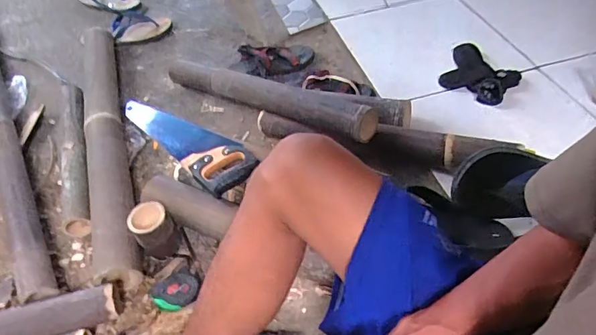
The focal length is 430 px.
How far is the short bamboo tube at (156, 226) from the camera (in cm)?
81.5
